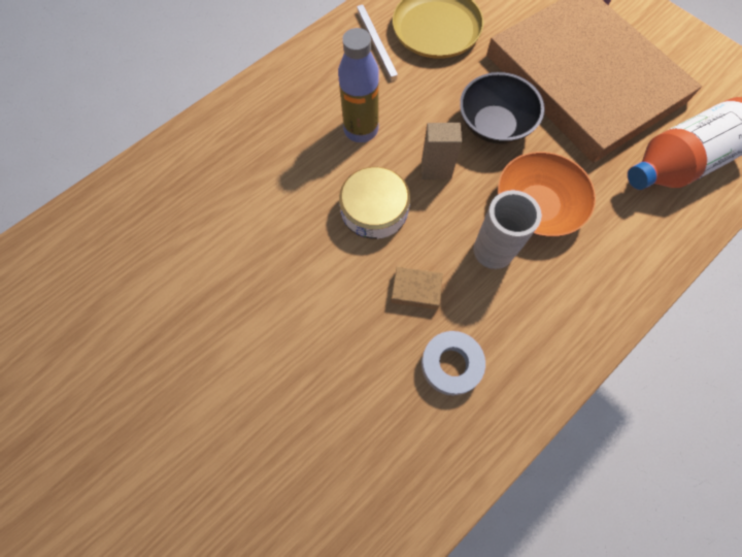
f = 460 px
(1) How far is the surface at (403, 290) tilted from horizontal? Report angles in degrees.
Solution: around 0 degrees
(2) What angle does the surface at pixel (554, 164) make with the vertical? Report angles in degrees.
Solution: around 47 degrees
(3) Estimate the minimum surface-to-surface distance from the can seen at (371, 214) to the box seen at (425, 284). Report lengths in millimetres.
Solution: around 45 mm
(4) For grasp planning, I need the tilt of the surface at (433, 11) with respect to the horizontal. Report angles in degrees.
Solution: around 0 degrees
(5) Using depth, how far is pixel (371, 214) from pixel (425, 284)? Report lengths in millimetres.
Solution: around 103 mm
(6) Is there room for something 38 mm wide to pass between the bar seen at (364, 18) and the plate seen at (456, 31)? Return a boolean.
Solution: false
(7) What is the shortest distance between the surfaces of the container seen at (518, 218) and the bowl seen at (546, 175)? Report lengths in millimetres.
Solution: around 5 mm
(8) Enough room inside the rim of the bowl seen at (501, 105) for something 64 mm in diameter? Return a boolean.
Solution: true
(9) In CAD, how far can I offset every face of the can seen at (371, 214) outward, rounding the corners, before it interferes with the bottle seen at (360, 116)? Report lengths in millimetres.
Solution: around 60 mm
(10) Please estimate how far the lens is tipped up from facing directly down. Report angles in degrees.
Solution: around 20 degrees
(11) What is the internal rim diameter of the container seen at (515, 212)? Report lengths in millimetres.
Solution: around 44 mm
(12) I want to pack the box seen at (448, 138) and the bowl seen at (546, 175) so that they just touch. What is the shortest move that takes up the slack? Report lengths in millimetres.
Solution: around 55 mm
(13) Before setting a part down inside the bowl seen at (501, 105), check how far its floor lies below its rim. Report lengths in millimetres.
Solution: around 33 mm
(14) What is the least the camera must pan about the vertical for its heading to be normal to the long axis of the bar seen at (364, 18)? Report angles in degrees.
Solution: around 70 degrees
